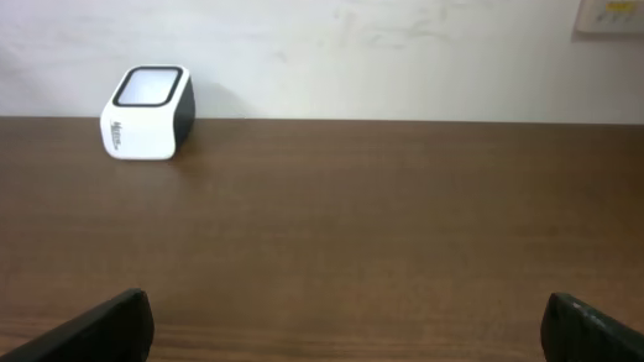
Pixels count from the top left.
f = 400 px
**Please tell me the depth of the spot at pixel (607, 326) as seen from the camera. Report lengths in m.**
0.072 meters from the camera.

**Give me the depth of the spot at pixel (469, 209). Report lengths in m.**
The spot at pixel (469, 209) sits about 0.422 meters away.

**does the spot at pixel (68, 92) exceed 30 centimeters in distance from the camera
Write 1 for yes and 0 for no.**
1

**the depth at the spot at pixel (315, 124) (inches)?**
Maybe 24.3 inches.

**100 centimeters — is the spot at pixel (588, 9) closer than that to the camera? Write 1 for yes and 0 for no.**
1

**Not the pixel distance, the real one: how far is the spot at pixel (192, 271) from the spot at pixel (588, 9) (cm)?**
60.1 centimeters or so.

